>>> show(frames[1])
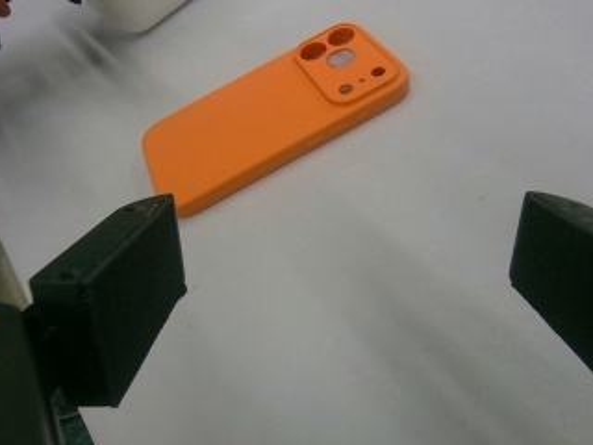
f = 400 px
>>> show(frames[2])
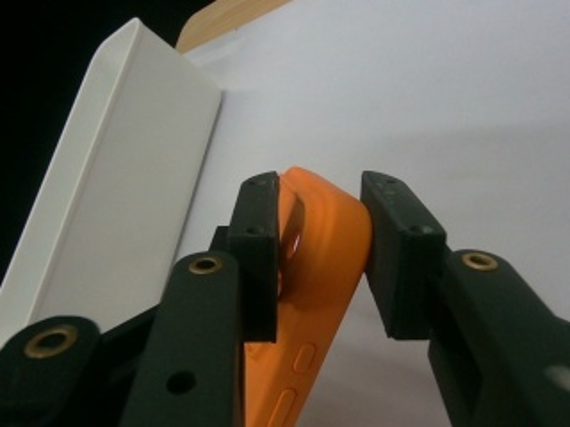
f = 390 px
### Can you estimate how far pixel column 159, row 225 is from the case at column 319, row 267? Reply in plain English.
258mm or so.

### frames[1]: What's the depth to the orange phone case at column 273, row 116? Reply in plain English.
It's about 227mm away.

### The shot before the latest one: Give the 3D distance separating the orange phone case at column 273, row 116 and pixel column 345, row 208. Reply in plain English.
roughly 73mm

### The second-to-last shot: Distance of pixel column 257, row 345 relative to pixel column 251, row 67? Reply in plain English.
Just about 189mm.

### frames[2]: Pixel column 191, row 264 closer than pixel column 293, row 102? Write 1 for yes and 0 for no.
1

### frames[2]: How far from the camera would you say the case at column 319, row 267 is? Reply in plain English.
I'd say 87mm.

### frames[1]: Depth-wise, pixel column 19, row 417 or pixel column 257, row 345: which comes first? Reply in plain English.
The nearer one is pixel column 19, row 417.

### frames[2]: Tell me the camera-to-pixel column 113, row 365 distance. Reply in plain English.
It's roughly 67mm from the lens.

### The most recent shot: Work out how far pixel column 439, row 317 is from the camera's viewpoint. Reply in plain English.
Close to 75mm.

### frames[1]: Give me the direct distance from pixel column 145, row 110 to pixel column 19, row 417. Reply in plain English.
Roughly 266mm in a straight line.

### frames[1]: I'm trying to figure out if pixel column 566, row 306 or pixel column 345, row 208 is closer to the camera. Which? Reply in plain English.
Pixel column 566, row 306 is in front.

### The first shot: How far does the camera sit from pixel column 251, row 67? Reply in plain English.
Roughly 275mm.

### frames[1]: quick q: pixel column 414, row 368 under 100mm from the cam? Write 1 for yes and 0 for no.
0

